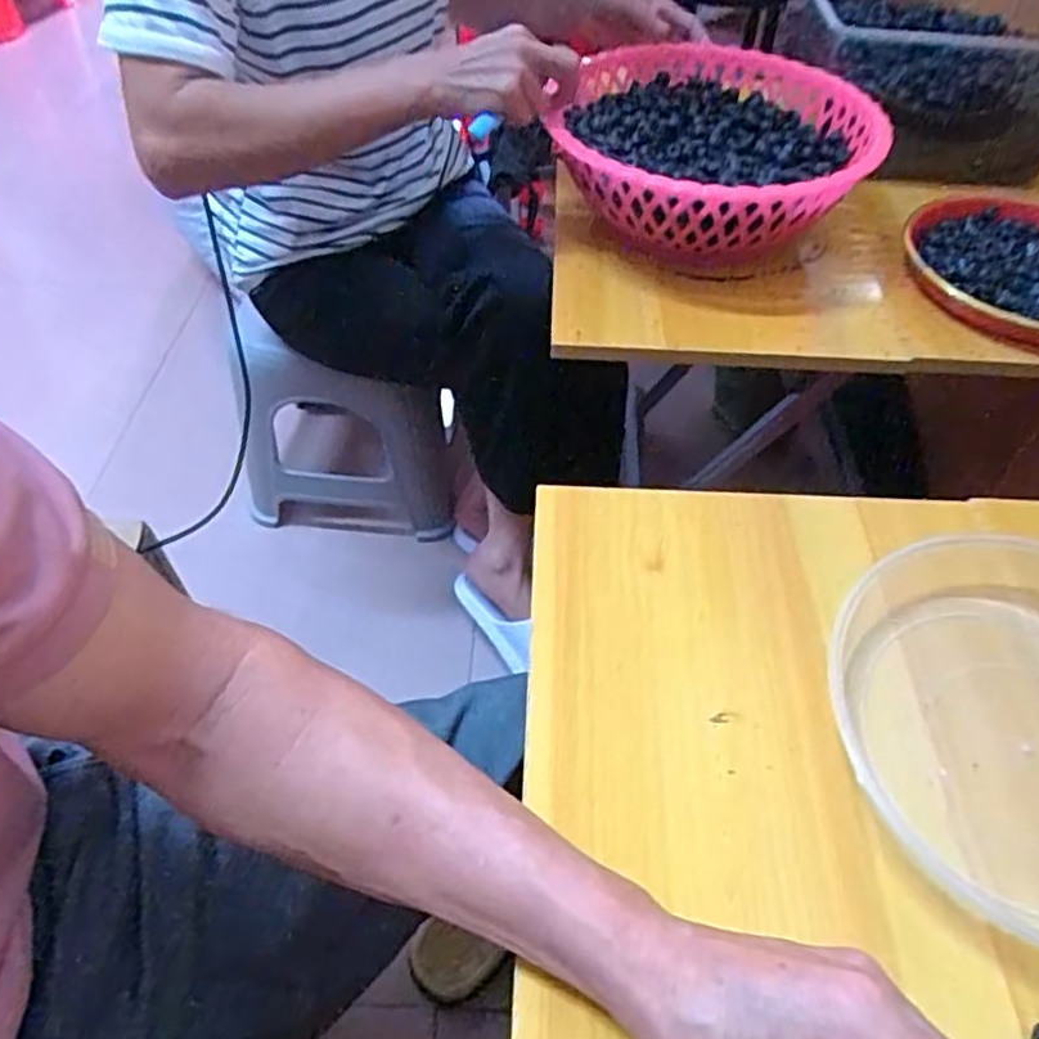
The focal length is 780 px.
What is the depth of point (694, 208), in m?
0.670
